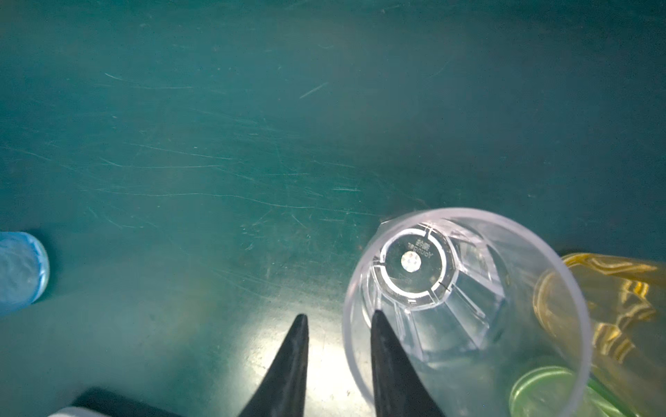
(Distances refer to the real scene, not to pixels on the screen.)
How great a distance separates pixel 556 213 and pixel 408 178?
0.100 meters

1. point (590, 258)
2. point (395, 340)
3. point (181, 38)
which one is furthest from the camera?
point (181, 38)

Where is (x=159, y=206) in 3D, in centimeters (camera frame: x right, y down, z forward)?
(-15.0, 1.2, 19.9)

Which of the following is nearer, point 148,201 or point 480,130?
point 480,130

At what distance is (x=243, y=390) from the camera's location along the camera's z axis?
7.37 inches

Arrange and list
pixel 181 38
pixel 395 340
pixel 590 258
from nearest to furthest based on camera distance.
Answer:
1. pixel 395 340
2. pixel 590 258
3. pixel 181 38

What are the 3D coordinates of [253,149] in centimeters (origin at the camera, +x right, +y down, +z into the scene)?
(-6.5, -3.2, 18.8)

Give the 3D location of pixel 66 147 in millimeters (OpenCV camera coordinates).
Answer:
(-244, -37, 213)

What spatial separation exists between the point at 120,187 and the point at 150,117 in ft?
0.208

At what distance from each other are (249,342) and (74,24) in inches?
12.12

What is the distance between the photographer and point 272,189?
0.608 feet

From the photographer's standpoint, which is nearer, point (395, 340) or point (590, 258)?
point (395, 340)

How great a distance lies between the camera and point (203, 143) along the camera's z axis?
19.4 cm

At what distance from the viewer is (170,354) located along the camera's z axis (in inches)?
7.74

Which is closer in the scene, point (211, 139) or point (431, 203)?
point (431, 203)

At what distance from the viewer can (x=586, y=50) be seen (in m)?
0.156

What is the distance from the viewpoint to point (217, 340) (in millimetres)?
191

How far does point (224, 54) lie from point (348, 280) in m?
0.196

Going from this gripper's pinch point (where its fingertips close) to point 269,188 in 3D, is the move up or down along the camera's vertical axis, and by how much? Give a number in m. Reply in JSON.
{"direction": "up", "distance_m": 0.053}

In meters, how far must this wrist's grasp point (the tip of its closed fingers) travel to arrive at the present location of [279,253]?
0.099

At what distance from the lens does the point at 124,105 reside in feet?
0.672

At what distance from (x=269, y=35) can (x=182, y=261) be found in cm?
18.7

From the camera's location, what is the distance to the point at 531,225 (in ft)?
0.523

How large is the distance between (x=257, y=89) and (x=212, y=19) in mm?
70

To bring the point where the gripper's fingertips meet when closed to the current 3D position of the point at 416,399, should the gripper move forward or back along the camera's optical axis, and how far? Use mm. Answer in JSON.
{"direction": "back", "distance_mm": 37}

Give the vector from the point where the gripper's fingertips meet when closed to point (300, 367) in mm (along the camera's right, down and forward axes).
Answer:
(-10, 1, -20)

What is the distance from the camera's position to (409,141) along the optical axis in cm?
17.1
